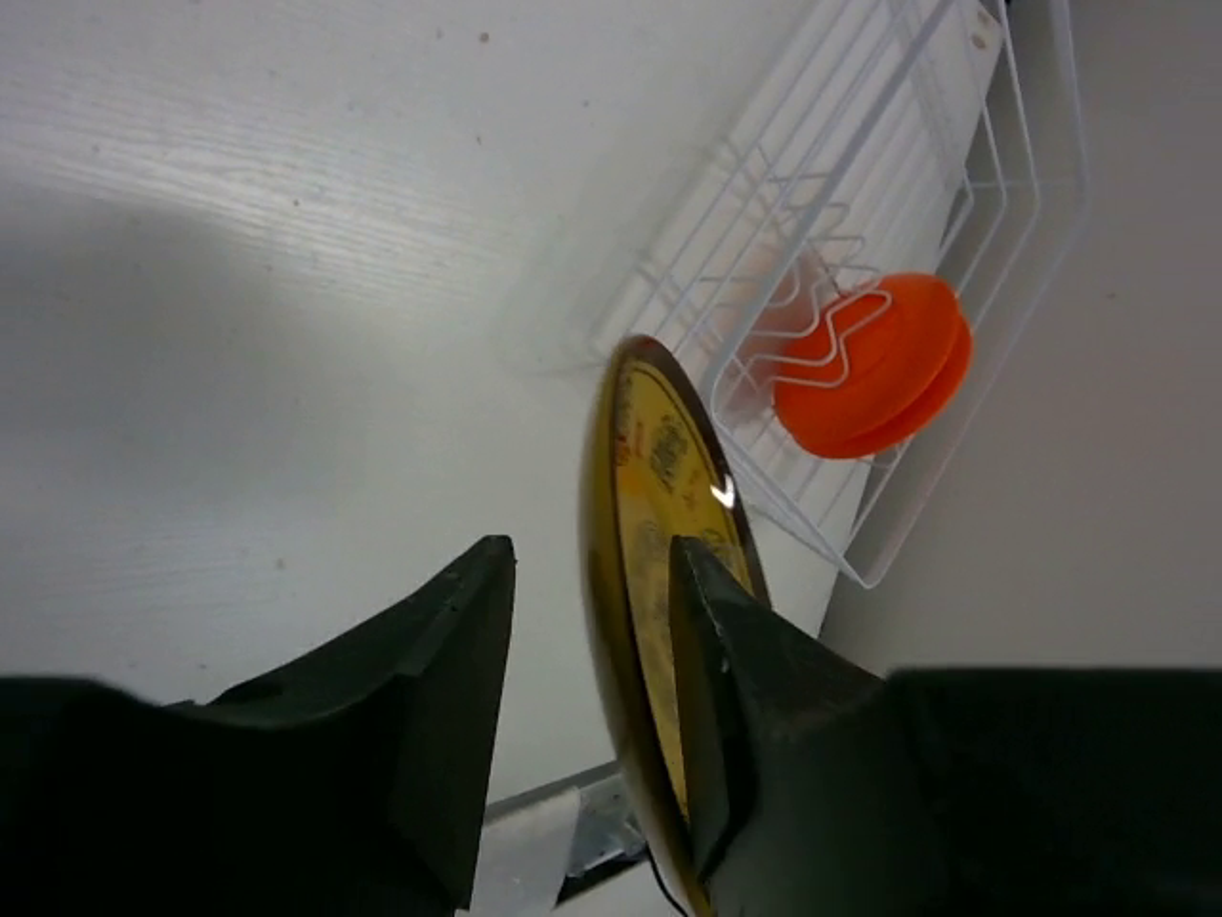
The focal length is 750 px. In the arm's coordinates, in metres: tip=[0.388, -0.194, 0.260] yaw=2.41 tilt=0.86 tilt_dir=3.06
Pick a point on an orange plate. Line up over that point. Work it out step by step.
Orange plate: at (898, 354)
Going straight down, the gripper lands at: (586, 550)
Offset right in the image ~ 0.383 m
Offset up in the image ~ -0.055 m, after correcting for the viewing angle (in raw pixels, the point is above the landing spot)
Image right, in the arm's axes = (cos(yaw), sin(yaw)) = (cos(2.41), sin(2.41)) = (-0.744, 0.668)
Image up, in the arm's axes = (-sin(yaw), cos(yaw)) = (-0.668, -0.744)
Move = offset right * image right + offset up * image up = 0.383 * (-0.744, 0.668) + (-0.055) * (-0.668, -0.744) = (-0.248, 0.297) m
Goal = tip + move = (0.388, -0.194) + (-0.248, 0.297) = (0.140, 0.103) m
Length of the move = sqrt((-0.248)**2 + 0.297**2) = 0.387 m
Lined up to begin with (within 0.02 m)? 0.387 >= 0.02, so no
